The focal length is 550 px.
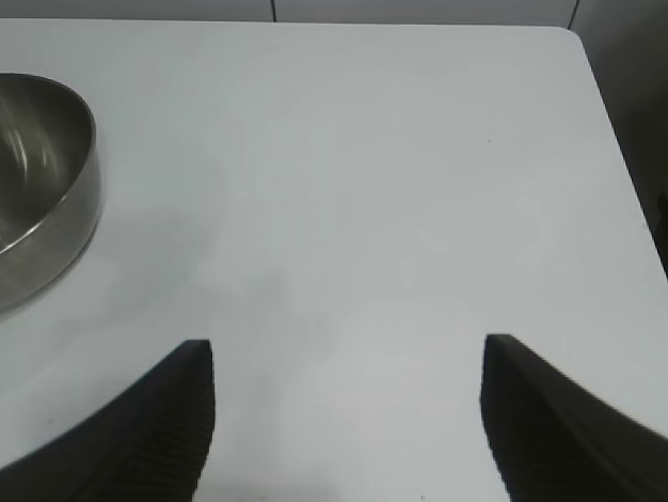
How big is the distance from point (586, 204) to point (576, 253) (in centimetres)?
5.9

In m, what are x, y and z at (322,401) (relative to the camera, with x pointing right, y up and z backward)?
(-0.007, -0.094, -0.347)

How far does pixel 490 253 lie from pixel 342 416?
0.176 meters

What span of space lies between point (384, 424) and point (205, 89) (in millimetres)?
390

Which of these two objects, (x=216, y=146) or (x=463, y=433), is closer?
(x=463, y=433)

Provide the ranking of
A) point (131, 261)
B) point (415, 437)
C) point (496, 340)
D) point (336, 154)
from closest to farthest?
point (496, 340) → point (415, 437) → point (131, 261) → point (336, 154)

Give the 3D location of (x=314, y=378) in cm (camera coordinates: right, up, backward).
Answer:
(-1.3, -8.2, -35.6)

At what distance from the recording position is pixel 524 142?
515 mm

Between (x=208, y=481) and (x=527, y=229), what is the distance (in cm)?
30.0

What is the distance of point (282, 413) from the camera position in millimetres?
341

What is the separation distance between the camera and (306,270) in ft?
1.356

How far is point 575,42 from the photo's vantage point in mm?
639

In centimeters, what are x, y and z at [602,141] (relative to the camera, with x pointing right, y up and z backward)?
(25.2, 10.3, -51.5)

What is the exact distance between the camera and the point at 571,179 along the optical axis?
481 mm

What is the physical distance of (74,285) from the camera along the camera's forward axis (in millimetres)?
401

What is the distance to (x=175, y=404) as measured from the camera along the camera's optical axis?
98mm

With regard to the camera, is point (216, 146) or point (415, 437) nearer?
point (415, 437)

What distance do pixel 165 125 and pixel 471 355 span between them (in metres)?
0.352

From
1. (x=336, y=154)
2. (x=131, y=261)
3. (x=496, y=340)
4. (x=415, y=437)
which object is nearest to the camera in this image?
(x=496, y=340)

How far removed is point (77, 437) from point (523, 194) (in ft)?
1.449

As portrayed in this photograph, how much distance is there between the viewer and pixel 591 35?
0.668m

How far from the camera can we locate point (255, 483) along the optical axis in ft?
1.033
